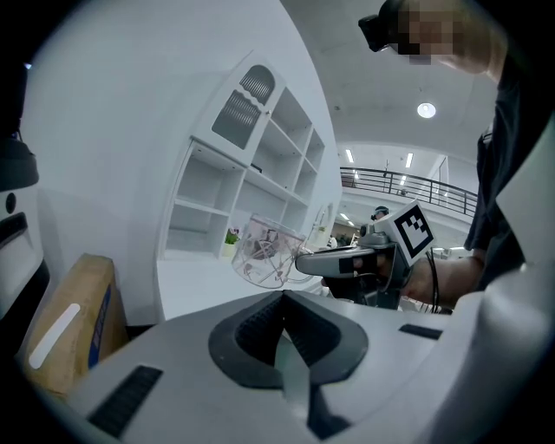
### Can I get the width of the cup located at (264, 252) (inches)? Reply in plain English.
Somewhere near 3.0 inches.

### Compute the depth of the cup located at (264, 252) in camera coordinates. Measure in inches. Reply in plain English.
Roughly 6.0 inches from the viewpoint.

